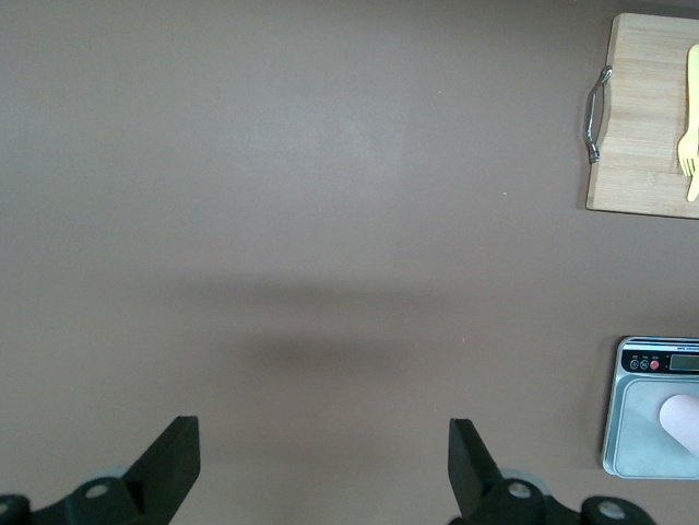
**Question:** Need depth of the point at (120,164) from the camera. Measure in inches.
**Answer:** approximately 20.2 in

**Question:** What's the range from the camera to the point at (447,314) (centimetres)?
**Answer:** approximately 56.6 cm

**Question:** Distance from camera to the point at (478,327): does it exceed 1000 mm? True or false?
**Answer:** false

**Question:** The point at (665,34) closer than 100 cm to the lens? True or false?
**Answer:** true

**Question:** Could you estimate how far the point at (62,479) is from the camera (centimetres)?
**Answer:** approximately 56.6 cm

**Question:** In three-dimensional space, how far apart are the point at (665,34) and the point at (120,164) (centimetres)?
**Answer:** approximately 69.7 cm

